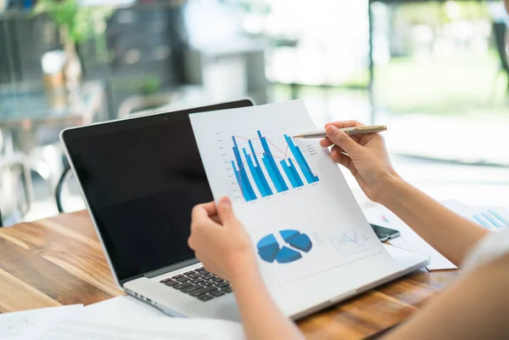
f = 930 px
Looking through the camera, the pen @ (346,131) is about 54 inches away.
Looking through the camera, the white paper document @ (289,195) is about 51 inches away.
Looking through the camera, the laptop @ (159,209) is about 55 inches away.
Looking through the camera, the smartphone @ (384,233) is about 58 inches away.
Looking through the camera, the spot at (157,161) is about 56 inches away.
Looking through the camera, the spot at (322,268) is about 49 inches away.
